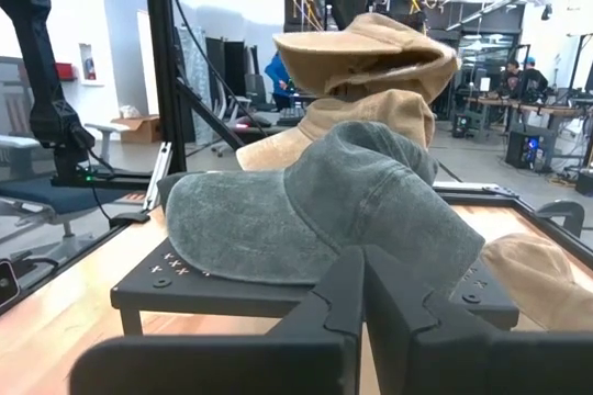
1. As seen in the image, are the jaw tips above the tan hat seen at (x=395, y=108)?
No.
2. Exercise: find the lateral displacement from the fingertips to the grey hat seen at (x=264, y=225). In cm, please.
5.1 cm to the left to line up with the grey hat seen at (x=264, y=225).
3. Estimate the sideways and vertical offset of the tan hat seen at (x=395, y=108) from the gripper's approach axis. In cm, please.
To line the gripper up with the tan hat seen at (x=395, y=108) in its own frame, it should move 4.5 cm to the right and 2.2 cm up.
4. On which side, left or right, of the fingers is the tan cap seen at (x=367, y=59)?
Looks like right.
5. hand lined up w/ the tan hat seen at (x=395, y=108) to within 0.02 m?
no
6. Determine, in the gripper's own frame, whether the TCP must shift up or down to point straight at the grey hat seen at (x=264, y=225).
To aim directly at the grey hat seen at (x=264, y=225), the end effector must shift, in its own frame, down.
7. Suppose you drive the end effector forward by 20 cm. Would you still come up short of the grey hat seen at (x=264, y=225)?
no
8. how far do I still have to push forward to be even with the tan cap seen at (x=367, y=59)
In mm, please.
I'd say 258 mm.
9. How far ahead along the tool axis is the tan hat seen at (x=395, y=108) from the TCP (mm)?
The tan hat seen at (x=395, y=108) is 219 mm ahead.
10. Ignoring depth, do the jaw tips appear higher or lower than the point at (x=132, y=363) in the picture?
In the picture, the jaw tips appear higher than the point at (x=132, y=363).
